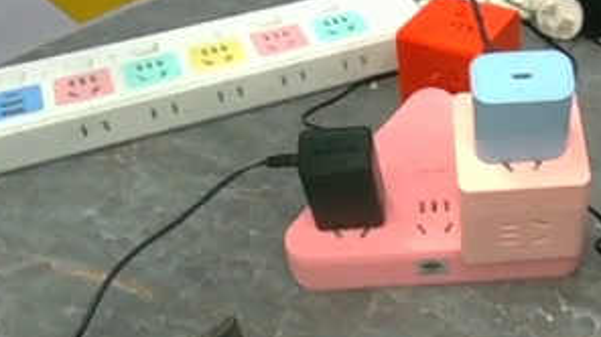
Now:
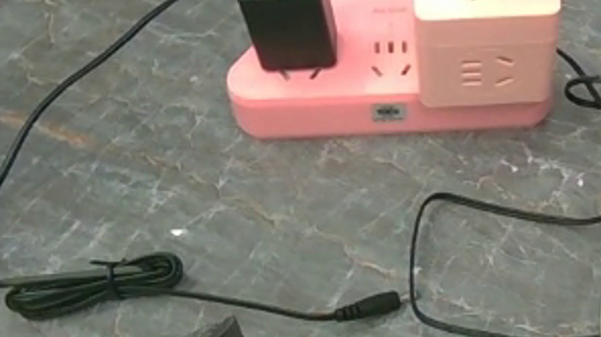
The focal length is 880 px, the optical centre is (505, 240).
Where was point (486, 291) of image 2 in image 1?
out of view
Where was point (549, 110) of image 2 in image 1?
[580, 261]
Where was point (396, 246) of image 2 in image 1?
out of view
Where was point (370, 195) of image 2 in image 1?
out of view
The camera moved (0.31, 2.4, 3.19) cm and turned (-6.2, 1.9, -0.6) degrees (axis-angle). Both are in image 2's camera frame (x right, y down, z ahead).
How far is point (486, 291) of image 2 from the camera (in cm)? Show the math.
Same point in image 1: out of view, so can't triangulate
Depth ≈ 36.1 cm
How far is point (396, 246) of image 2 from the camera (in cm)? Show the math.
Same point in image 1: out of view, so can't triangulate
Depth ≈ 37.7 cm
